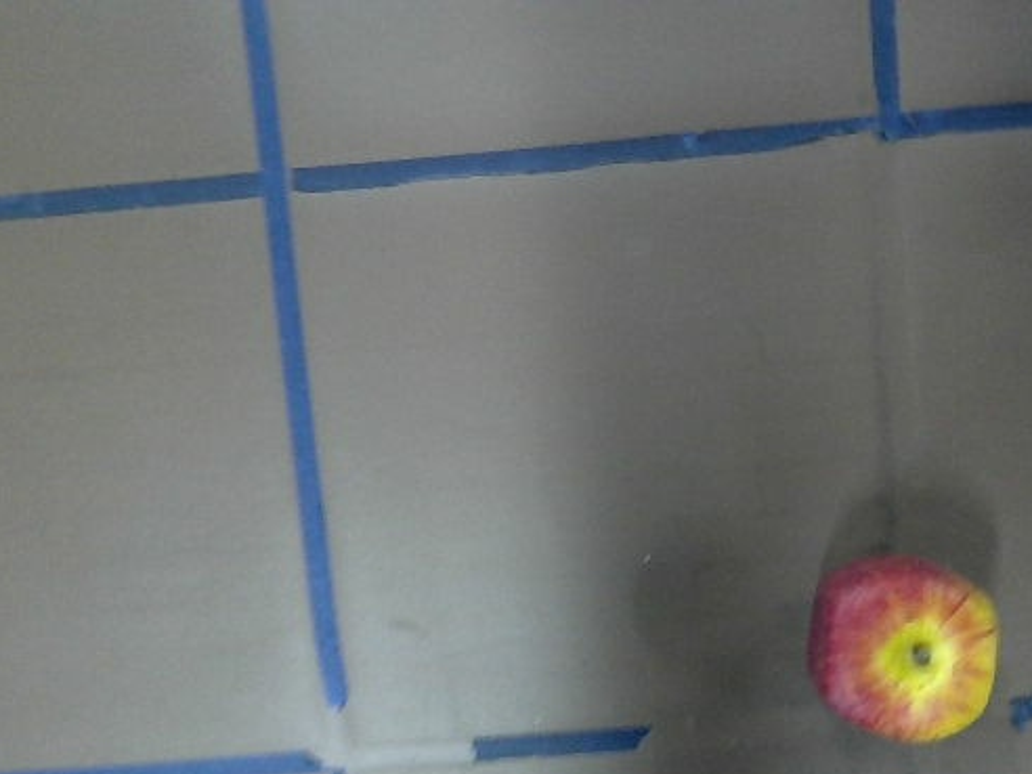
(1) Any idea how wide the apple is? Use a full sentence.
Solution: Measured across, the apple comes to 2.5 inches.
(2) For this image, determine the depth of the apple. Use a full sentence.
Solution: Looking through the camera, the apple is about 13.2 inches away.
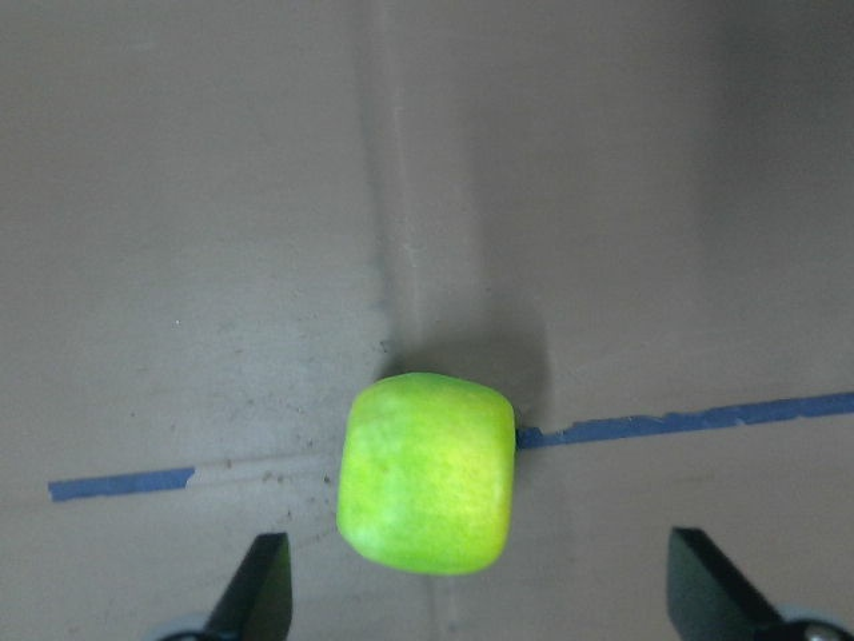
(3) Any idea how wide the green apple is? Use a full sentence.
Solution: Measured across, the green apple comes to 2.5 inches.
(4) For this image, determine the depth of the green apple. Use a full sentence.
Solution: Looking through the camera, the green apple is about 8.9 inches away.
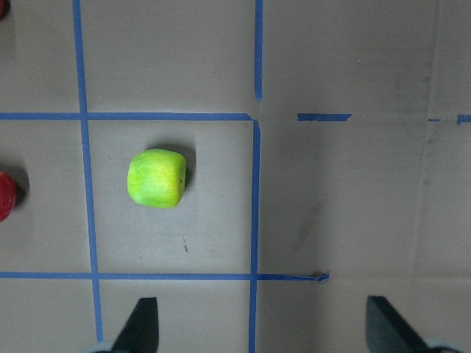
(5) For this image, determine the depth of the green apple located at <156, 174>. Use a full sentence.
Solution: Looking through the camera, the green apple located at <156, 174> is about 16.4 inches away.
